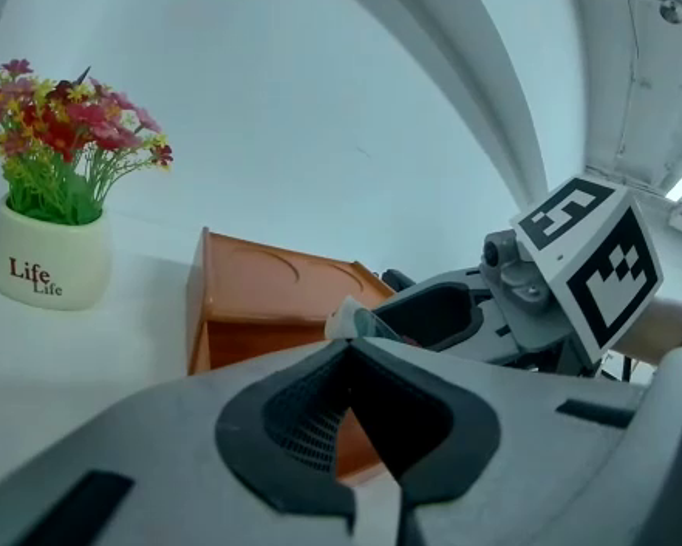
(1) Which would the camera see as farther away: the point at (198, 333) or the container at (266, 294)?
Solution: the container at (266, 294)
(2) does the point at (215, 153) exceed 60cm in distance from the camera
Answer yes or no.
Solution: no
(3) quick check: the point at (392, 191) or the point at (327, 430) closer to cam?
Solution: the point at (327, 430)
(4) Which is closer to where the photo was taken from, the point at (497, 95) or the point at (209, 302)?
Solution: the point at (209, 302)
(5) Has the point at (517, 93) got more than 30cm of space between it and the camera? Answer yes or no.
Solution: yes
